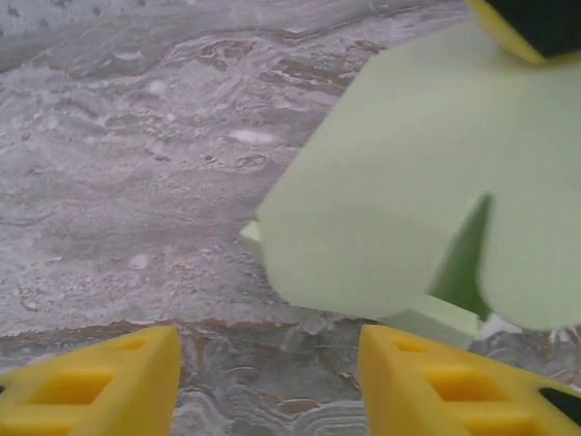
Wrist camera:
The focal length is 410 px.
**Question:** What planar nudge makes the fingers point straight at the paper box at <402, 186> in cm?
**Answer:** Right 4.4 cm; up 1.7 cm.

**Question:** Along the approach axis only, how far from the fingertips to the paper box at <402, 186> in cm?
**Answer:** 5.4 cm.

